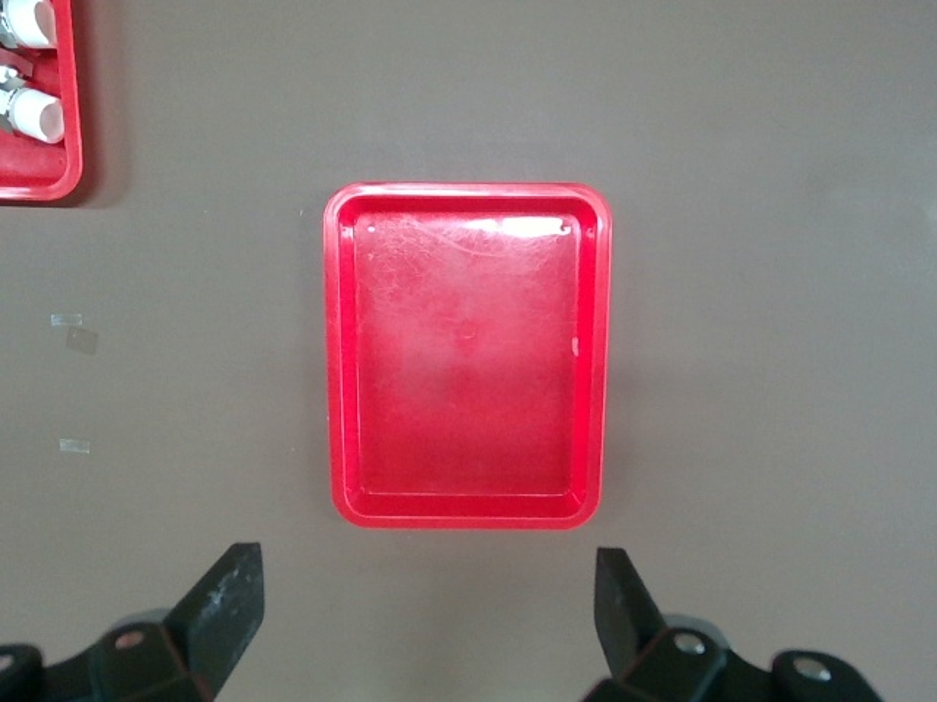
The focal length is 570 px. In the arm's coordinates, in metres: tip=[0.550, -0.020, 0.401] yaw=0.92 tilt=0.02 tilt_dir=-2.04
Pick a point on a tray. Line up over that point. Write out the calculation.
Tray: pixel (466, 291)
Where the gripper would land: (464, 364)
Offset right in the image ≈ 0.003 m
Offset up in the image ≈ 0.072 m
Image right, in the arm's axes = (cos(yaw), sin(yaw)) = (cos(0.92), sin(0.92)) = (0.606, 0.796)
Image up, in the arm's axes = (-sin(yaw), cos(yaw)) = (-0.796, 0.606)
Move = offset right × image right + offset up × image up = 0.003 × (0.606, 0.796) + 0.072 × (-0.796, 0.606) = (-0.055, 0.046) m
Target = tip + move = (0.550, -0.020) + (-0.055, 0.046) = (0.495, 0.026) m
Distance to move = √((-0.055)² + 0.046²) = 0.072 m
Lined up before the move (within 0.02 m)? 0.072 ≥ 0.02, so no
